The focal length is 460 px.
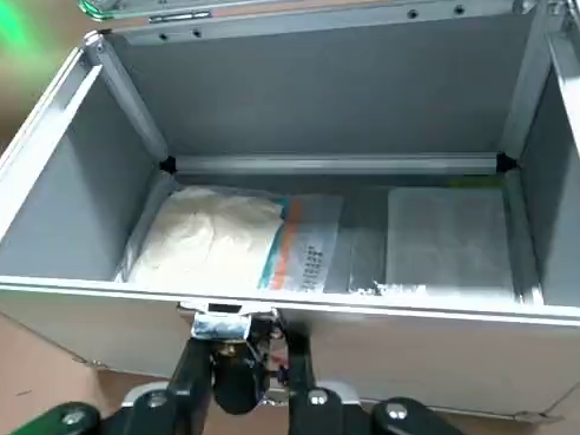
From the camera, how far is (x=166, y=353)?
0.201 m

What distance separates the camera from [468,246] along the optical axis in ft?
0.870

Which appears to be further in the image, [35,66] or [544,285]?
[35,66]

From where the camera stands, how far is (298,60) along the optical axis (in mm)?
250

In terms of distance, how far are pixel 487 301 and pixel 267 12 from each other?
19.2cm

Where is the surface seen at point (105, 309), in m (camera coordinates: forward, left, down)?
(0.163, 0.066, 0.033)

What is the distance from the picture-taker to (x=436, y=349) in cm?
14.9

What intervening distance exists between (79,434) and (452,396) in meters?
0.152

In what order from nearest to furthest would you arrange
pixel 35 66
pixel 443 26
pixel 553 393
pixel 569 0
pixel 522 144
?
pixel 553 393
pixel 569 0
pixel 443 26
pixel 522 144
pixel 35 66

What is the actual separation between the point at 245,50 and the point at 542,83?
0.153 meters

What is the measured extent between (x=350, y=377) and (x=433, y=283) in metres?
0.090

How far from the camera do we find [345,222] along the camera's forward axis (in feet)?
0.952

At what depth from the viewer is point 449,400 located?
0.202 meters

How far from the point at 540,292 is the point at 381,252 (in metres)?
0.084

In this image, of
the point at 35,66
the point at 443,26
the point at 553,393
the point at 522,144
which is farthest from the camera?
the point at 35,66

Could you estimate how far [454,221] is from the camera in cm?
27.6

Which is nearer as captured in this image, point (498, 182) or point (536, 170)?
point (536, 170)

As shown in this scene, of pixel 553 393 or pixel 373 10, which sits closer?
pixel 553 393

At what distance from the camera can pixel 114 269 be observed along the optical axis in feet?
0.928

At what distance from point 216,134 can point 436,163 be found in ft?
0.483

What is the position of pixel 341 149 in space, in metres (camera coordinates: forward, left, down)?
(0.305, -0.034, -0.046)

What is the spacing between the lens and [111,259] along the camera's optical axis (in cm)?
27.7

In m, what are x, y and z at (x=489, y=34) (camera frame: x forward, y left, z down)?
(0.221, -0.098, -0.089)
